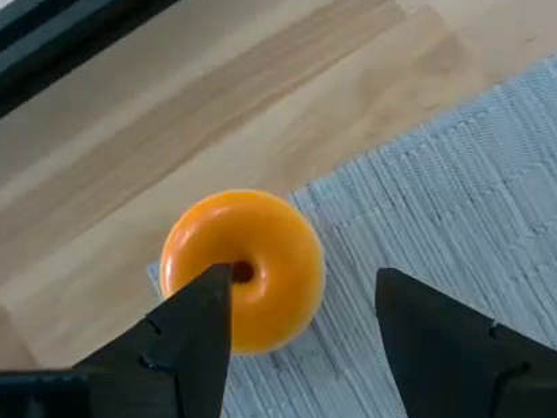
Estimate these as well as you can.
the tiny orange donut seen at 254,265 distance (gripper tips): 2.7 cm
